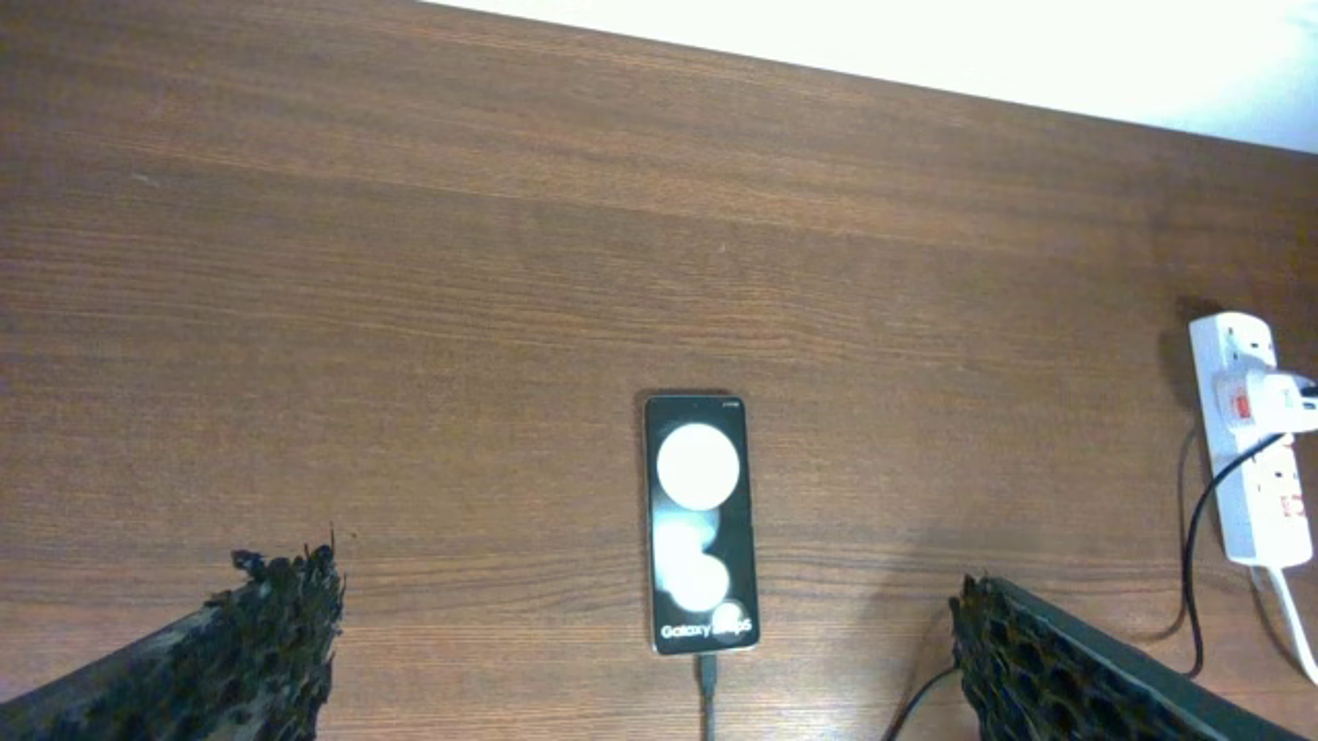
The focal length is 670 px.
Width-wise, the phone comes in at 7 centimetres.
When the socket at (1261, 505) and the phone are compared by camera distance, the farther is the socket.
